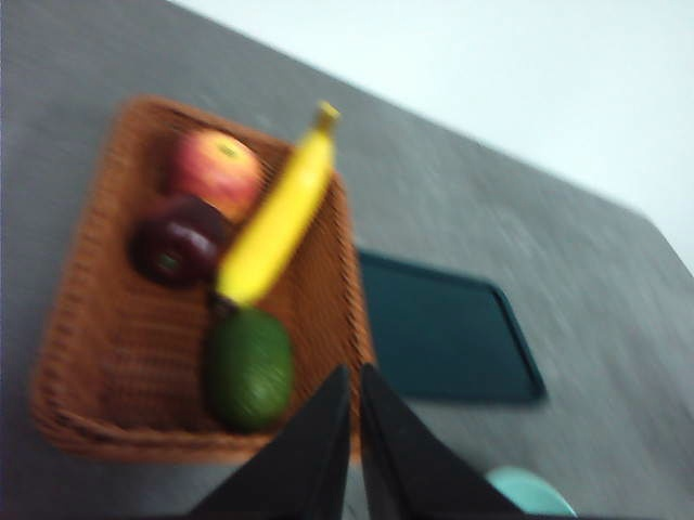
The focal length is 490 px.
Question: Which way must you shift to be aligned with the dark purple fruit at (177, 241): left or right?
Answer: I'm going with left.

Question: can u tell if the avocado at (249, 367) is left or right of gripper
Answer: Going by the photo, left.

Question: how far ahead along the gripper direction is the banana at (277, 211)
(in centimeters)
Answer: Around 27.8 cm to go.

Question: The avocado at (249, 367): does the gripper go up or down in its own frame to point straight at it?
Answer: In the end effector's frame, pointing straight at the avocado at (249, 367) requires the gripper to move down.

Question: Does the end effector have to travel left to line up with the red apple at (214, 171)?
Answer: Yes

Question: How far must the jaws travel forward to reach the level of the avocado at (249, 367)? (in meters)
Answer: Roughly 0.153 m.

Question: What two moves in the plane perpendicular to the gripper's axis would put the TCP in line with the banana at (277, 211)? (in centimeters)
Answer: Aligning the claw with the banana at (277, 211) in the gripper frame takes 6.4 cm left and 3.0 cm down.

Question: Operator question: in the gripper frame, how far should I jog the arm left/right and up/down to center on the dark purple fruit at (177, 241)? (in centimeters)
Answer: Move the gripper 11.8 cm left and 3.1 cm down.

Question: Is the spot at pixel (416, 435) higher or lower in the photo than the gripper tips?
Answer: In the photo, the spot at pixel (416, 435) appears lower than the gripper tips.

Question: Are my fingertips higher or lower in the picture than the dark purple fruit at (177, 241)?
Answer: The fingertips are lower in the picture.

